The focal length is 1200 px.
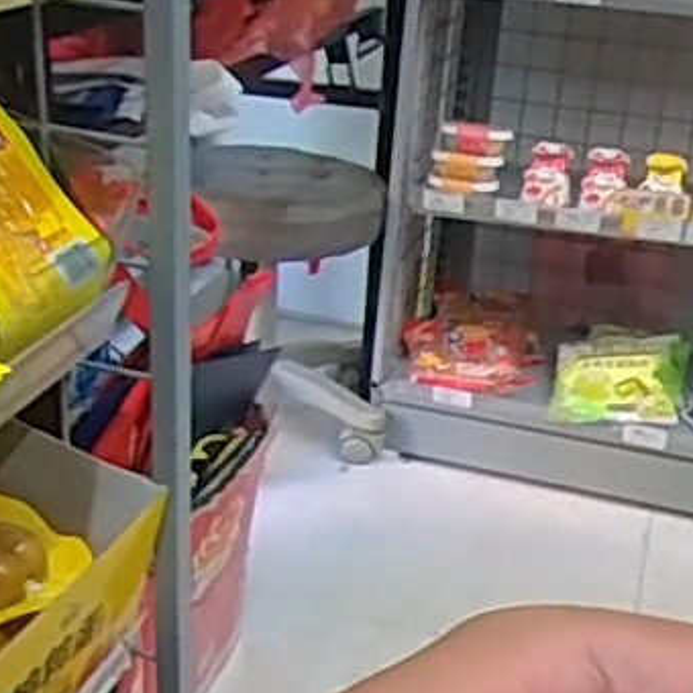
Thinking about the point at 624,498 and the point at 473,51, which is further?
the point at 473,51

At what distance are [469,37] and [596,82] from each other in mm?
201

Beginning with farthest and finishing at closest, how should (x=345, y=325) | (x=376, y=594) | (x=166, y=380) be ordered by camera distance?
1. (x=345, y=325)
2. (x=376, y=594)
3. (x=166, y=380)

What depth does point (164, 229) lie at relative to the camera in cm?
100.9

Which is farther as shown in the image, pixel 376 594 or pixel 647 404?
pixel 647 404

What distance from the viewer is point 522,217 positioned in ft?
5.116

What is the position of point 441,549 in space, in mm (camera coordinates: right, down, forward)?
(122, 261, 1537)

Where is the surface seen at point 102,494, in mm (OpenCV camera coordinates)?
(-109, 66, 535)

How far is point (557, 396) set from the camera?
163.4cm

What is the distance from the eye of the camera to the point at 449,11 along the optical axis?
1.665 meters

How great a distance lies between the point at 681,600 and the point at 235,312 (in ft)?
2.534

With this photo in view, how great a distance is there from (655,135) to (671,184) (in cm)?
35.5

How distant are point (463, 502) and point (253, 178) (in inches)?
20.56

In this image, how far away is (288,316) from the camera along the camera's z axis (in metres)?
2.102

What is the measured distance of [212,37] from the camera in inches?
47.48

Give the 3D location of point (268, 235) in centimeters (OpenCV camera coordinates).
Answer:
(-9.7, -13.7, 149.3)

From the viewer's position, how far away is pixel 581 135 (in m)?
1.878

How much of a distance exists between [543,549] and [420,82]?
67.2 centimetres

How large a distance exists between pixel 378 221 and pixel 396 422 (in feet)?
1.010

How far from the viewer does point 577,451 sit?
1608 mm

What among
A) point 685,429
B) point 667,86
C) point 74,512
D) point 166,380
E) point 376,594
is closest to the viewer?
point 74,512

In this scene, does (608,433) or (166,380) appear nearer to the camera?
(166,380)

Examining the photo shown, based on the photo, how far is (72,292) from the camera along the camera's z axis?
0.442 metres
